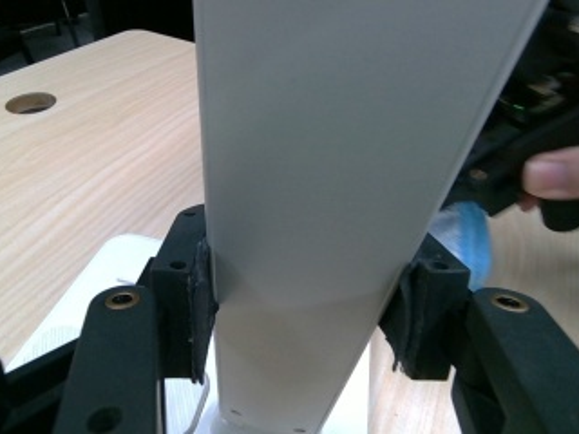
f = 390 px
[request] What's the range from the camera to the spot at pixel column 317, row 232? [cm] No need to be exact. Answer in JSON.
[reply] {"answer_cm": 8}
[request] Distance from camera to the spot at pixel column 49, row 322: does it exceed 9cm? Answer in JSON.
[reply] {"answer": true}
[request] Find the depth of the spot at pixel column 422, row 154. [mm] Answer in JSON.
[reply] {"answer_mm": 64}
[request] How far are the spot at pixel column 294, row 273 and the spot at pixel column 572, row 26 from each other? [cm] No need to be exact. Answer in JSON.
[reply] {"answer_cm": 15}
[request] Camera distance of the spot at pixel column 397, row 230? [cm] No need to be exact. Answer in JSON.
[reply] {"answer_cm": 8}
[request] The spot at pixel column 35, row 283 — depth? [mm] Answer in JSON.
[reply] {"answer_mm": 230}
